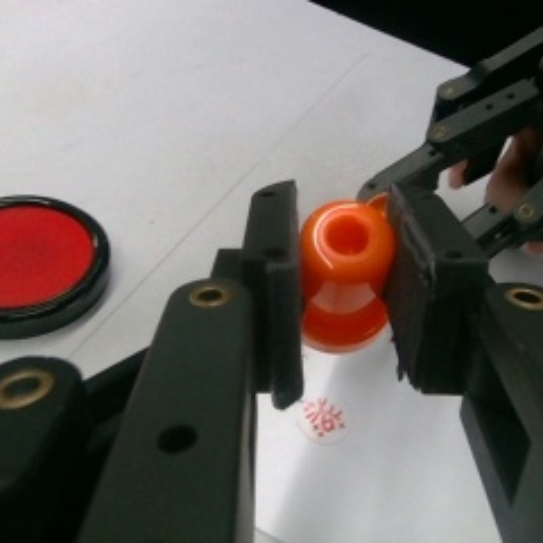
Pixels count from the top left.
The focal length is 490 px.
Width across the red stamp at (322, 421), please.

1.9 cm

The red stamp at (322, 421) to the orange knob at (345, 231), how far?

11.7 cm

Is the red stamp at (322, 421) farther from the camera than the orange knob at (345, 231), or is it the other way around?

The red stamp

